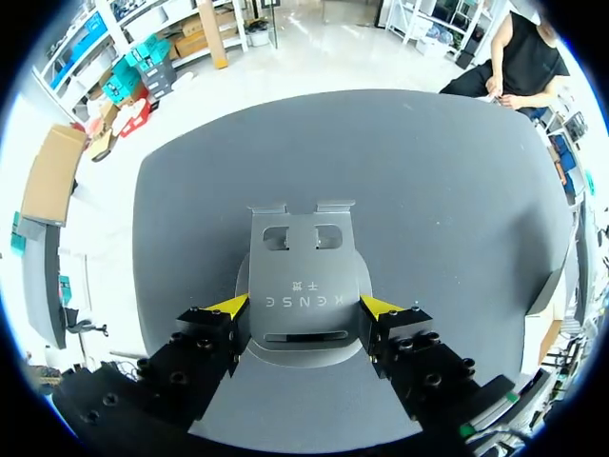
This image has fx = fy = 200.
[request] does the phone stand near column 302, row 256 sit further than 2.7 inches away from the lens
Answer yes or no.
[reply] yes
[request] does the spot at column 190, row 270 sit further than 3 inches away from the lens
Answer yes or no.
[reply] yes
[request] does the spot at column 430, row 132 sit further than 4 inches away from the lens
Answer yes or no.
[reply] yes
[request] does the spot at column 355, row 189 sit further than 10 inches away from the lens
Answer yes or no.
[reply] no
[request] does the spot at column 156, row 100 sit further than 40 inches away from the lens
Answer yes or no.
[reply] yes
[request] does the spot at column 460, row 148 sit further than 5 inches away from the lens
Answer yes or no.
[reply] yes
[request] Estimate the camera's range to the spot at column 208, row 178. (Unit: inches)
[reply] 8.2 inches
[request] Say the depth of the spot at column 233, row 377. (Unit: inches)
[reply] 5.9 inches
